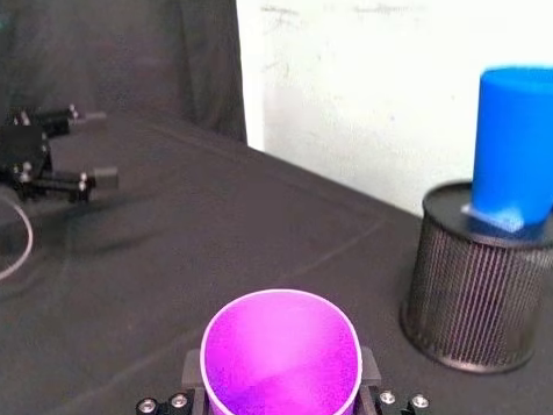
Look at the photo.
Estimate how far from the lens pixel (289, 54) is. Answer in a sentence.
From where the picture was taken, pixel (289, 54) is about 95.1 cm away.
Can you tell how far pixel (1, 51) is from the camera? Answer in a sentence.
By my estimate, pixel (1, 51) is 71.2 cm from the camera.
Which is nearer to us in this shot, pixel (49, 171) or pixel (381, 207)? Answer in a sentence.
In this photo, of pixel (49, 171) and pixel (381, 207), the one closer to the camera is pixel (49, 171).
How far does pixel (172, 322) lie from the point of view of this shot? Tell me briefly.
Measured from the camera, pixel (172, 322) is 34.3 cm away.
